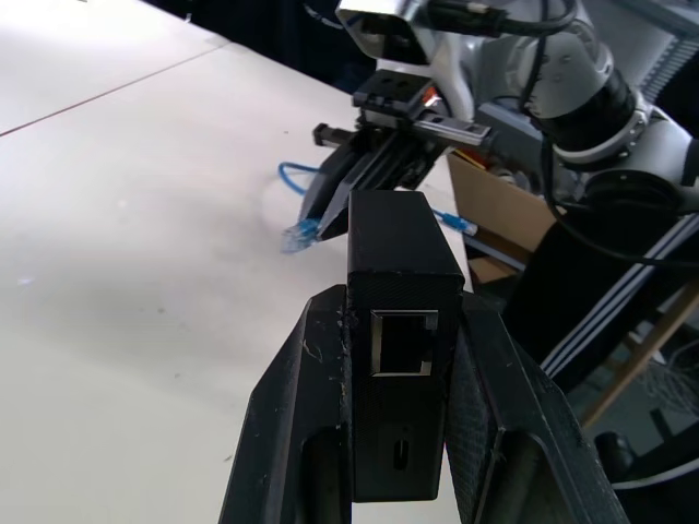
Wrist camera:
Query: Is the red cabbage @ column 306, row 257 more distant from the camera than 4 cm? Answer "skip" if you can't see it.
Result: skip
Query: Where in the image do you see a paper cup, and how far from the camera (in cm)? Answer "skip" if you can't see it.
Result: skip
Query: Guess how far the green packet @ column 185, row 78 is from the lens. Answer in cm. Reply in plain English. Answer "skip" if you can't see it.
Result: skip
Query: Where in the image can you see any box? Answer "skip" if you can't see it.
Result: column 400, row 345
